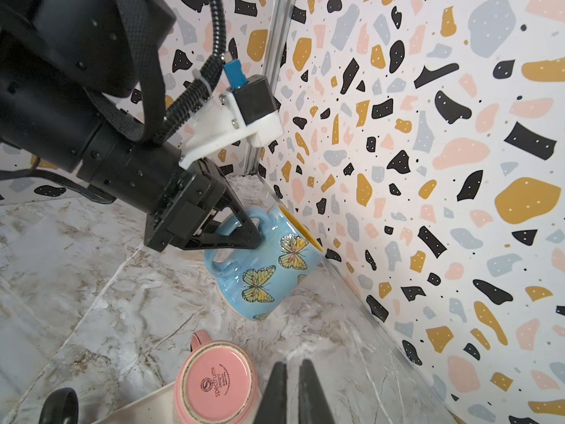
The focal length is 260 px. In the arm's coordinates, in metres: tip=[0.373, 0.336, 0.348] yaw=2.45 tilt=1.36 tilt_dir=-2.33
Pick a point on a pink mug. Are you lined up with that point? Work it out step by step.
Pink mug: pixel (216, 400)
Where the gripper would land if it went straight down: below the image
Error right in the image ~ -0.013 m
Error up in the image ~ 0.057 m
Image right, in the arm's axes = (cos(yaw), sin(yaw)) = (cos(2.45), sin(2.45)) = (-0.770, 0.638)
Image up, in the arm's axes = (-sin(yaw), cos(yaw)) = (-0.638, -0.770)
Move = error right * image right + error up * image up = -0.013 * (-0.770, 0.638) + 0.057 * (-0.638, -0.770) = (-0.026, -0.052) m
Target = tip + move = (0.373, 0.336) + (-0.026, -0.052) = (0.347, 0.284) m
Distance to move = sqrt((-0.026)**2 + (-0.052)**2) = 0.058 m
Lined up (within 0.02 m)? 0.058 >= 0.02, so no
